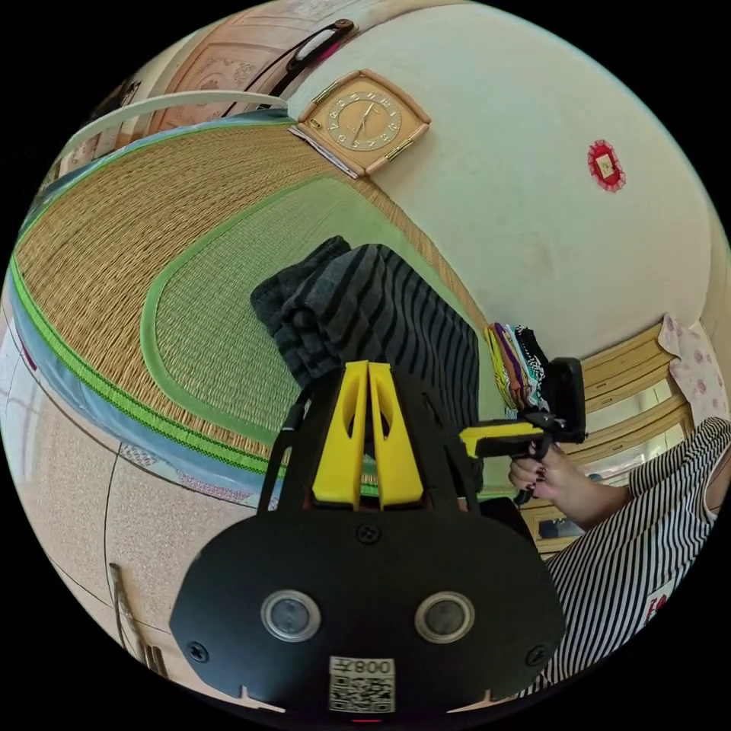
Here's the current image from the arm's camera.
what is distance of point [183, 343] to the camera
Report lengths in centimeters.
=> 18.7 cm.
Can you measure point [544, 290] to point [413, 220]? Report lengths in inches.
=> 40.5 in.
